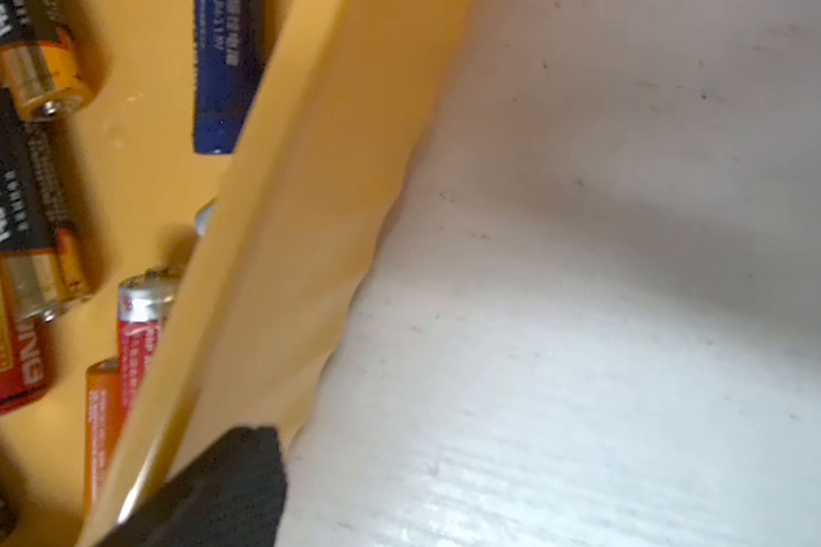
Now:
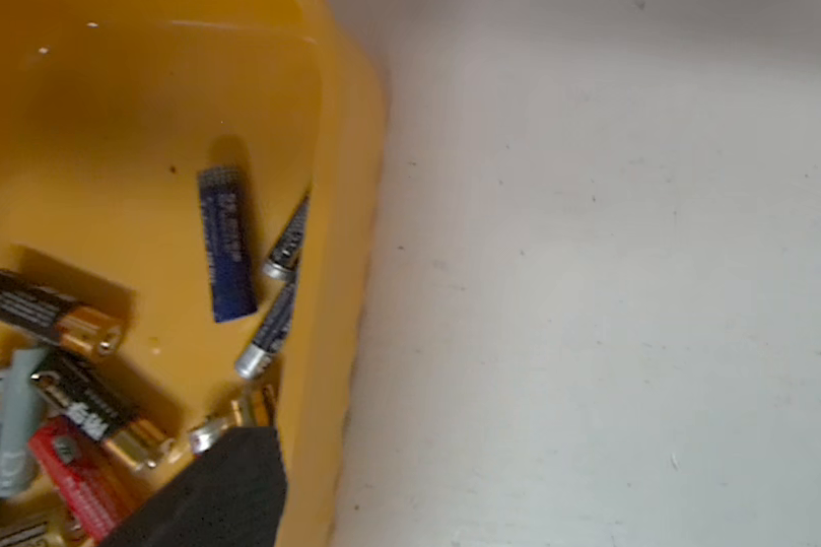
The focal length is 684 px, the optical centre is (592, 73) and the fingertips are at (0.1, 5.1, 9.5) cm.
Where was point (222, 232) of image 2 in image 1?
[215, 17]
